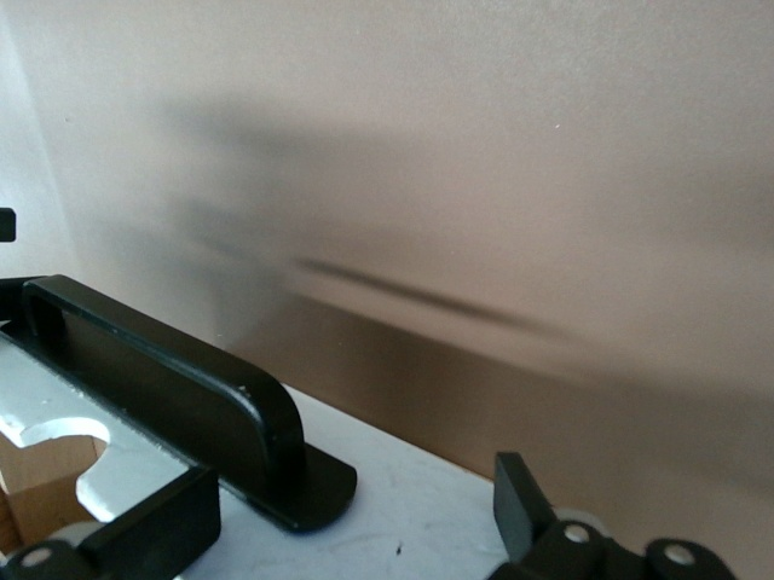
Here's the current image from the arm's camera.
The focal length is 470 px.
Would you say the black handle at pixel (221, 411) is left or right of the gripper?
I'd say left.
How far in the gripper's pointing direction does the black handle at pixel (221, 411) lie beyond the fingertips?
Estimated 1.7 cm.
